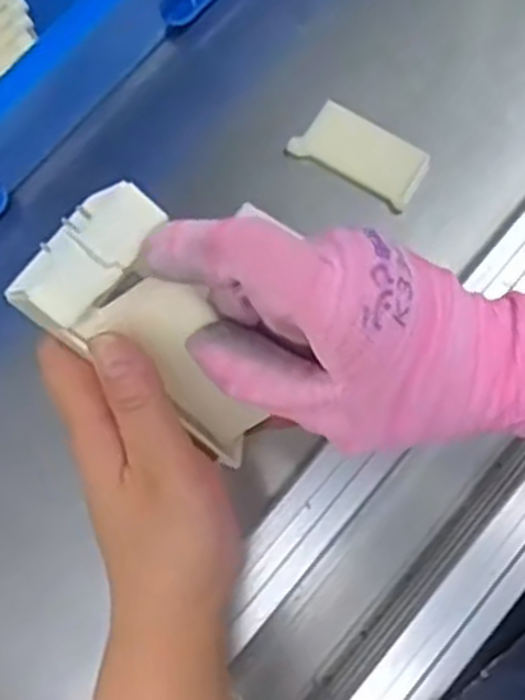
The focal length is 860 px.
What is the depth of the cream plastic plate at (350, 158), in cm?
51.8
